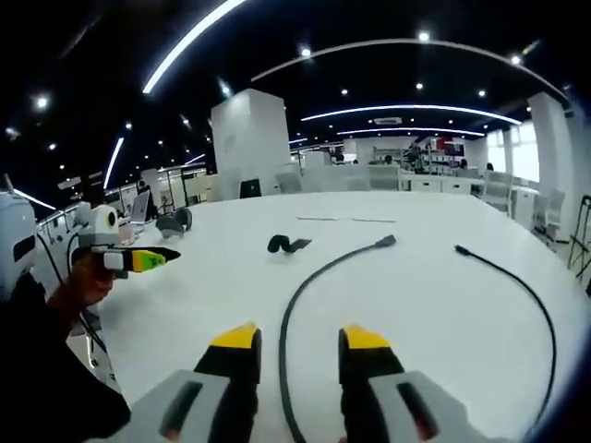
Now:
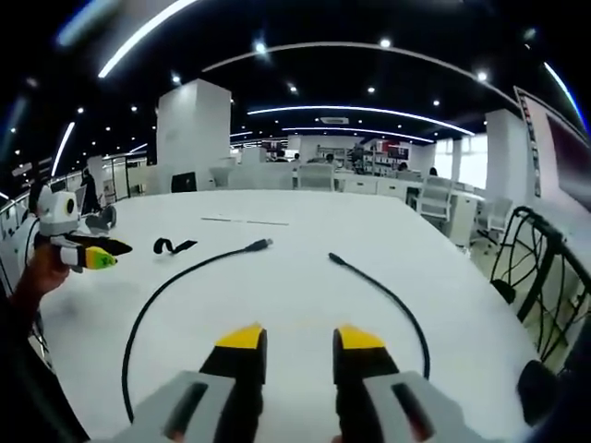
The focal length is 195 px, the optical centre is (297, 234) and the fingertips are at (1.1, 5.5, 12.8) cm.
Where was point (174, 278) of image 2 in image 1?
[314, 275]
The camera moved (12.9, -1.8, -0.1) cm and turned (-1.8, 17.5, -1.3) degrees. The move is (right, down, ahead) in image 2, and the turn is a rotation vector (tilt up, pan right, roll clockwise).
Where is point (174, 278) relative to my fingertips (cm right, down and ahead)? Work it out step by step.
Match in image 1: (314, 275)
Lens distortion: too large to triangulate
Estimated depth ≈ 25.6 cm
Right of the camera ≈ -19.4 cm
Down from the camera ≈ 6.9 cm
Offset = (right, down, depth) − fingertips = (-19.4, 6.9, 25.6) − (1.1, 5.5, 12.8) = (-20.5, 1.4, 12.8) cm
Is that point where the fingertips would close? no
